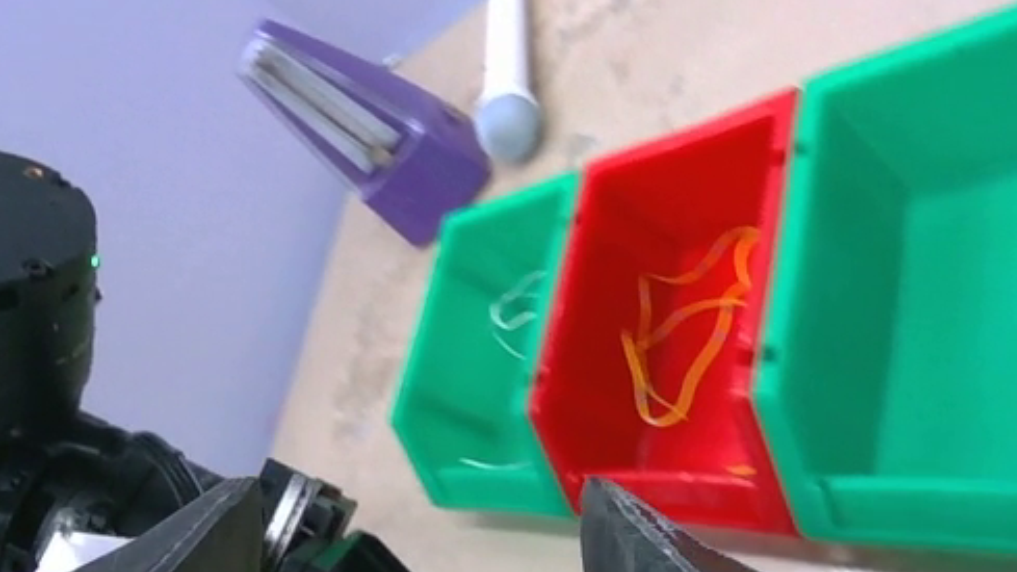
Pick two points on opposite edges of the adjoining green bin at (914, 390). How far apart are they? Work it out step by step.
Actual size ≈ 18.1 cm
Edges: (914, 44), (914, 543)
Size in pixels = 543 - 44 = 499 px
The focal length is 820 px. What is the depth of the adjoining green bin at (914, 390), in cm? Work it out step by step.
Depth = focal length * actual size / size in pixels = 820 * 18.1 / 499 = 29.7 cm
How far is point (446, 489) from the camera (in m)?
0.49
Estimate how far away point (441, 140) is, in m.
0.64
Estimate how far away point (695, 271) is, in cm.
44.1
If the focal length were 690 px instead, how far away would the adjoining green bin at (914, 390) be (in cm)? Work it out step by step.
Depth = focal length * actual size / size in pixels = 690 * 18.1 / 499 = 25.0 cm
